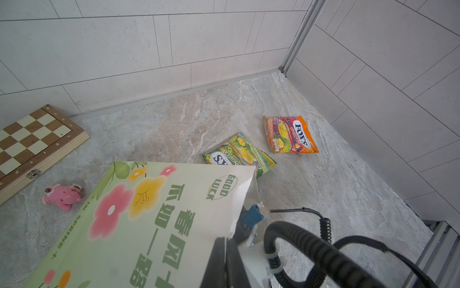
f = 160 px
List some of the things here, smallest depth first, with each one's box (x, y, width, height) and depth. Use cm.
- pink toy figurine: [42, 184, 40, 27]; 30.5 cm
- green candy bag: [202, 133, 74, 45]; 43.3 cm
- orange candy bag: [263, 115, 56, 38]; 48.2 cm

